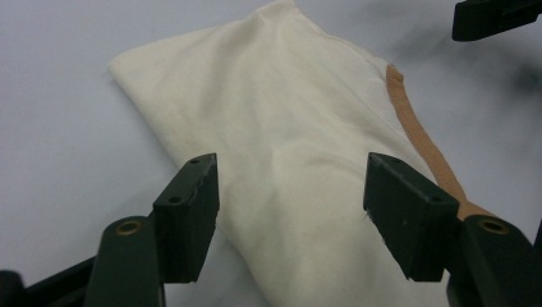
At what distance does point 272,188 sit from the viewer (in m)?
0.134

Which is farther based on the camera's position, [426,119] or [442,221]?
[426,119]

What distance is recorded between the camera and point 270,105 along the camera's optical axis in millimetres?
164

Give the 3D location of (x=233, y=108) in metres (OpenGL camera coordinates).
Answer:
(-0.021, 0.025, -0.154)

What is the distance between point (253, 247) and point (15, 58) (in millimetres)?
178

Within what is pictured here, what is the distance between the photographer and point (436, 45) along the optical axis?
252 mm

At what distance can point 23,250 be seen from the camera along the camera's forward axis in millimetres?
111

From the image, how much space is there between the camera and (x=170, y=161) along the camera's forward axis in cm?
14.3

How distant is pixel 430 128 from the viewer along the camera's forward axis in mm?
190

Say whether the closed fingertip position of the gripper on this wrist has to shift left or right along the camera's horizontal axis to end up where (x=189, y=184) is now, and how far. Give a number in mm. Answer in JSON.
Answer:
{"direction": "left", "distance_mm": 31}

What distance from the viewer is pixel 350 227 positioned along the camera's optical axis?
4.89 inches

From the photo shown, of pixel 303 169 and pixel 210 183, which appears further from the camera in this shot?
pixel 303 169

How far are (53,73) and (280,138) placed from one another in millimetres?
139

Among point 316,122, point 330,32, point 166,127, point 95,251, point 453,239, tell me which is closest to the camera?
point 453,239

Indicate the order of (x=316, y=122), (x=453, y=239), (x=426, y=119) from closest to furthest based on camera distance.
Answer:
(x=453, y=239) < (x=316, y=122) < (x=426, y=119)

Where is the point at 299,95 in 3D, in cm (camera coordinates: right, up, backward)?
(1.8, 3.6, -17.2)

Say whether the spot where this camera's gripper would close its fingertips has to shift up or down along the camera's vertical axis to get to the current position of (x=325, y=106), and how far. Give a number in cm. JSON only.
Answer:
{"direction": "up", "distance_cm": 3.6}

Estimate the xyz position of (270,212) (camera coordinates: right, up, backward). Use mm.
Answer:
(0, -27, -127)

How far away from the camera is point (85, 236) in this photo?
11.8 centimetres

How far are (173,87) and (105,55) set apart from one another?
66 mm

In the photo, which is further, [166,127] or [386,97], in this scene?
[386,97]

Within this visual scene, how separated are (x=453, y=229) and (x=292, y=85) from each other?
128 millimetres

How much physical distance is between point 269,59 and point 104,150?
4.41 inches

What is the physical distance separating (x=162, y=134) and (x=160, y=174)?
2.0 cm

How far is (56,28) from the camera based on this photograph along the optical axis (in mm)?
181

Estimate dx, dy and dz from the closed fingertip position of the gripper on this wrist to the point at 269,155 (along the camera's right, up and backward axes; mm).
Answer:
(-10, 7, -30)

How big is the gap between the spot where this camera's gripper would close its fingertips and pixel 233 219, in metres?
0.036
